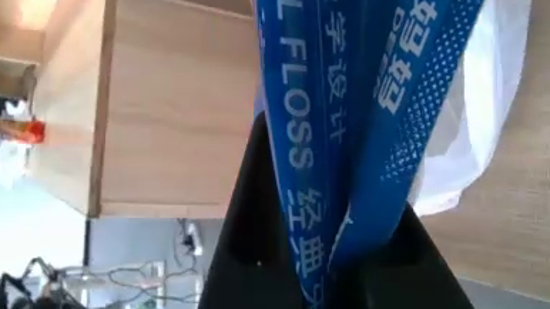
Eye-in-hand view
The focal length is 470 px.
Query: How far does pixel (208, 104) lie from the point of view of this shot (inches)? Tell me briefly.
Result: Pixel (208, 104) appears at a camera distance of 29.9 inches.
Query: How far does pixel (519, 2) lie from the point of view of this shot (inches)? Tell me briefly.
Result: Pixel (519, 2) appears at a camera distance of 15.5 inches.
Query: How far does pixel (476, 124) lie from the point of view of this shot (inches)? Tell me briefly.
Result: Pixel (476, 124) appears at a camera distance of 15.1 inches.
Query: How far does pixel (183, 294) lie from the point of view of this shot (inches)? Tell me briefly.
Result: Pixel (183, 294) appears at a camera distance of 107.6 inches.
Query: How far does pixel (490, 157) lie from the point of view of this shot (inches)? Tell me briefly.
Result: Pixel (490, 157) appears at a camera distance of 15.9 inches.
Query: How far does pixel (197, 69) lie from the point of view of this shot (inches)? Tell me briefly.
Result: Pixel (197, 69) appears at a camera distance of 29.4 inches.
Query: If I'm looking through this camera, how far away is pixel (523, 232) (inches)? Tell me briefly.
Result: The camera sees pixel (523, 232) at a depth of 15.6 inches.
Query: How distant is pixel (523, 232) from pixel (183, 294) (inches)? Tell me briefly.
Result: Measured point to point, pixel (183, 294) and pixel (523, 232) are 101.1 inches apart.
